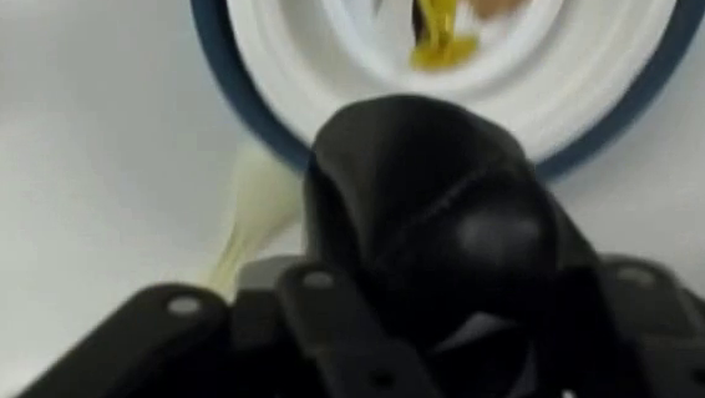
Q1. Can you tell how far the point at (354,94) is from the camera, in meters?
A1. About 0.327 meters

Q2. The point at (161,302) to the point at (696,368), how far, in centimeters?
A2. About 6.4 centimeters

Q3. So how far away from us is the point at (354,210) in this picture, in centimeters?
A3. About 14.7 centimeters

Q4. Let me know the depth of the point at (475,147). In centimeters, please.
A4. About 15.2 centimeters

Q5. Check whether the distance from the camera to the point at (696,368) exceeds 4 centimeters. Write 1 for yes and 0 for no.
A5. 1

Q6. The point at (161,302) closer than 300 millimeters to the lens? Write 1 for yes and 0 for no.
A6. 1

